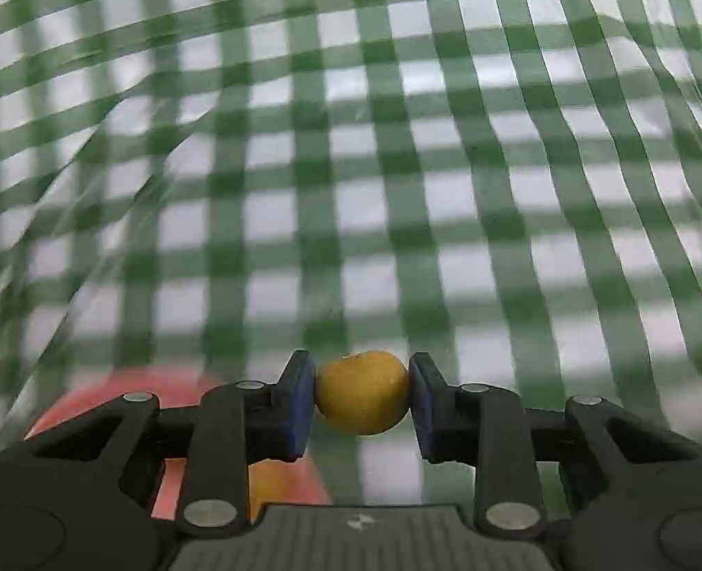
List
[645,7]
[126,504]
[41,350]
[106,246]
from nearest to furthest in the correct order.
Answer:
[126,504]
[41,350]
[106,246]
[645,7]

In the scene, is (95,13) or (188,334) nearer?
(188,334)

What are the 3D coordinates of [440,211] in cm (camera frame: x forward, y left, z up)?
(33.5, -5.9, 4.9)

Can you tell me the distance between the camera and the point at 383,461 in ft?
0.874

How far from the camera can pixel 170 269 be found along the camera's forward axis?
0.330 m

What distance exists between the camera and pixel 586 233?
0.320 m

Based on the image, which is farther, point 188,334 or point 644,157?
point 644,157

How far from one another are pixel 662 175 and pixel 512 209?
134 mm

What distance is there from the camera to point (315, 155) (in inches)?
14.16

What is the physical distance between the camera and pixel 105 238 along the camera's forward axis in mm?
339

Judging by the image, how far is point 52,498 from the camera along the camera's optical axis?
2.32 inches

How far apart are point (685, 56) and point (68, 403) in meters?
0.550

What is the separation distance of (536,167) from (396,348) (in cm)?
16.7

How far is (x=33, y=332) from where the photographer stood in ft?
1.007

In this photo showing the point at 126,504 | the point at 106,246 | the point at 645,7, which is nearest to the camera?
the point at 126,504

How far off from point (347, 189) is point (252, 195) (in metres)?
0.067

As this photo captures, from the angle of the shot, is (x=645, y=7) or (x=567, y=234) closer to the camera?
(x=567, y=234)

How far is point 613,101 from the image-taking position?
0.361 meters

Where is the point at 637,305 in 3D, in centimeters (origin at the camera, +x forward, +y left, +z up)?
(29.4, -18.4, -1.6)

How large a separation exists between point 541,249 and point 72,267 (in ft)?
1.061

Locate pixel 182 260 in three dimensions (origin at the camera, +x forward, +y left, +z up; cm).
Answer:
(33.2, 11.3, 1.6)

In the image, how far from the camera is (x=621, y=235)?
0.317m

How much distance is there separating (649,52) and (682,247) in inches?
7.31
